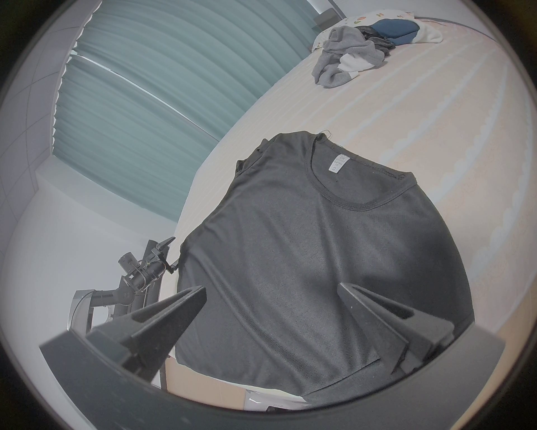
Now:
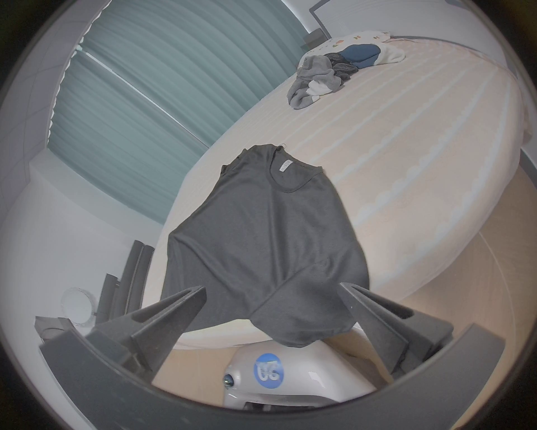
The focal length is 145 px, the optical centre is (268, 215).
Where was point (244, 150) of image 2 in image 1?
[264, 141]
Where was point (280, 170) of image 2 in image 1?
[331, 170]
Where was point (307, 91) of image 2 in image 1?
[339, 66]
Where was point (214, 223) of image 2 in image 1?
[233, 242]
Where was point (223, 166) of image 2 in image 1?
[239, 162]
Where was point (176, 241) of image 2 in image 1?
[188, 256]
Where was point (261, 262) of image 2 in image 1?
[318, 327]
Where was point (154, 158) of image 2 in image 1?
[162, 155]
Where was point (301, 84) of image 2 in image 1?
[330, 58]
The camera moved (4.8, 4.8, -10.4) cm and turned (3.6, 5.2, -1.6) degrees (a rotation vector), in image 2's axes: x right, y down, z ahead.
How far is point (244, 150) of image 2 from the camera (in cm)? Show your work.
Match in image 1: (264, 141)
Lens distortion: small
Without the rotation = (264, 141) rotated by (-3.6, -5.2, 1.6) degrees = (253, 151)
Disparity in x = 253 − 244 = 9 px, too small to triangulate
Depth ≈ 51.6 cm
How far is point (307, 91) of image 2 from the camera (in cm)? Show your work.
Match in image 1: (339, 66)
Lens distortion: too large to triangulate
Depth ≈ 41.7 cm
